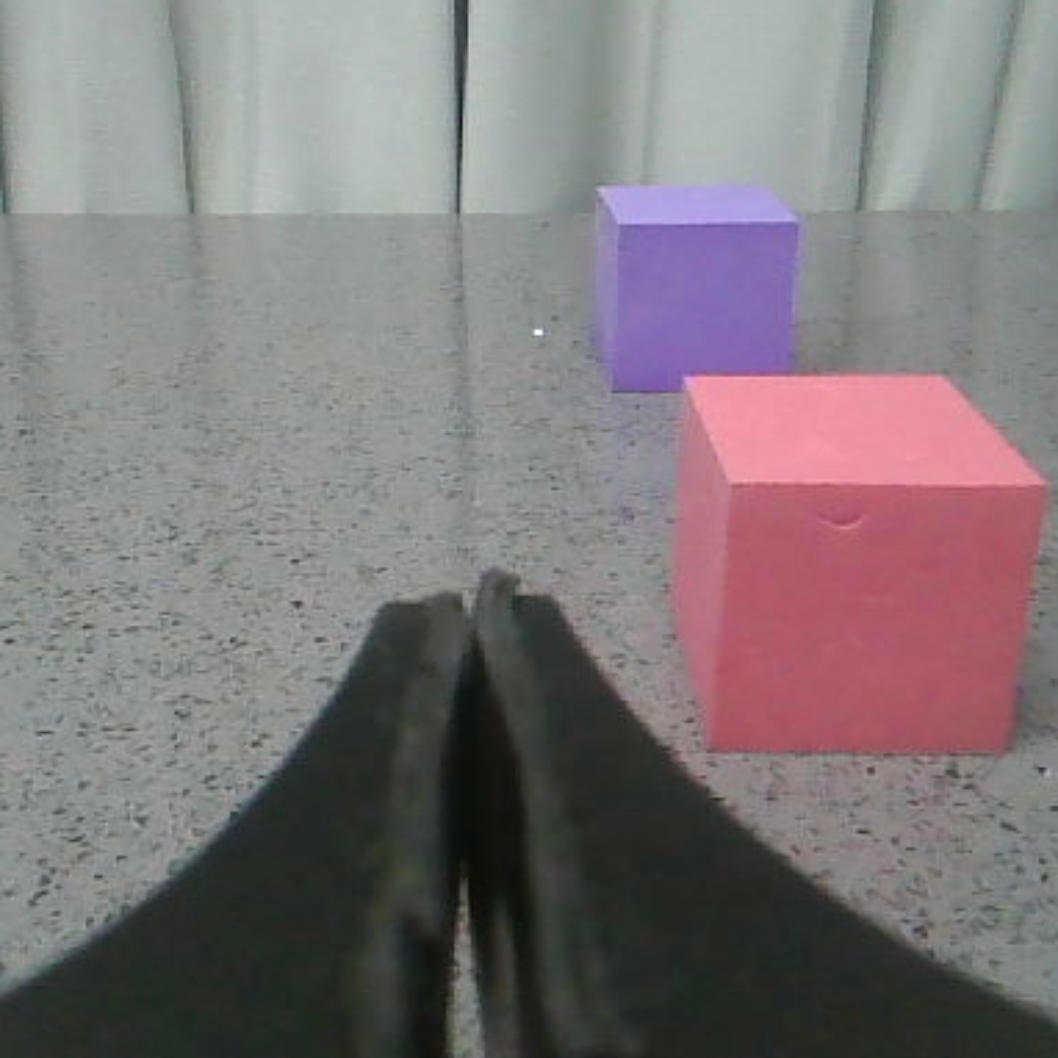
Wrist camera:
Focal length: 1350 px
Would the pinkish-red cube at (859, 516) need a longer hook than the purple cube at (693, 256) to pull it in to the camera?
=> No.
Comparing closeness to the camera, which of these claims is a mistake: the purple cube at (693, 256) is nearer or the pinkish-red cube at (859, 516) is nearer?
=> The purple cube is nearer.
